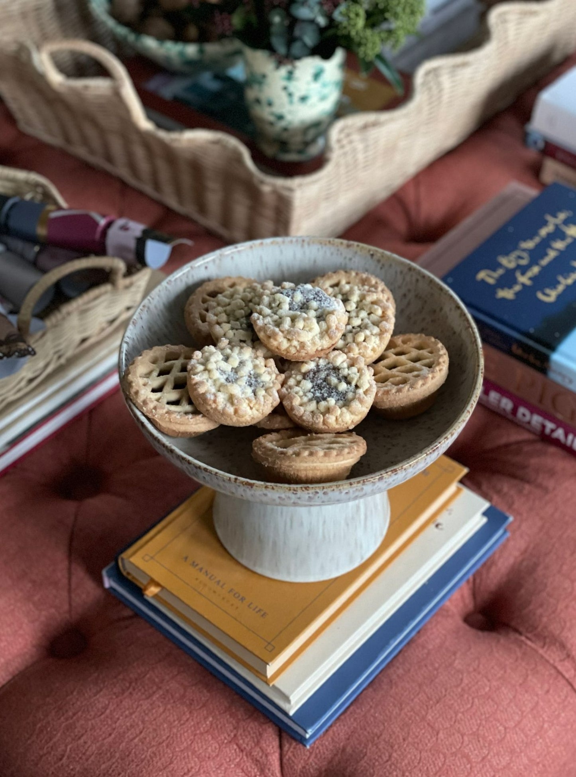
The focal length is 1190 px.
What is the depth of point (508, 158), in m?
1.147
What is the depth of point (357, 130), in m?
0.994
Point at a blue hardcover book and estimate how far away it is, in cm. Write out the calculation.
Pixel: (358, 662)
Edge pixels: (202, 665), (507, 534)
Span in the image = √((507 − 202)² + (665 − 534)²) = 332 px
Real span ≈ 21.9 cm
Distance from the camera = focal length × real span ÷ span in the image = 1190 × 21.9 ÷ 332 = 78.5 cm
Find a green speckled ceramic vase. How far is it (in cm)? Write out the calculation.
Pixel: (292, 101)
Edge pixels: (291, 60), (292, 161)
Span in the image = √((292 − 291)² + (161 − 60)²) = 101 px
Real span ≈ 8.8 cm
Distance from the camera = focal length × real span ÷ span in the image = 1190 × 8.8 ÷ 101 = 103.7 cm
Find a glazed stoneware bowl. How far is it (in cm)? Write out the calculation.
Pixel: (393, 445)
Edge pixels: (284, 579), (343, 243)
Span in the image = √((343 − 284)² + (579 − 243)²) = 341 px
Real span ≈ 21.6 cm
Distance from the camera = focal length × real span ÷ span in the image = 1190 × 21.6 ÷ 341 = 75.4 cm
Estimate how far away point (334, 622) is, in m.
0.767
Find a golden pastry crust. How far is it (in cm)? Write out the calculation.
Pixel: (308, 455)
Edge pixels: (252, 456), (363, 455)
Span in the image = √((363 − 252)² + (456 − 455)²) = 111 px
Real span ≈ 6.2 cm
Distance from the camera = focal length × real span ÷ span in the image = 1190 × 6.2 ÷ 111 = 66.5 cm
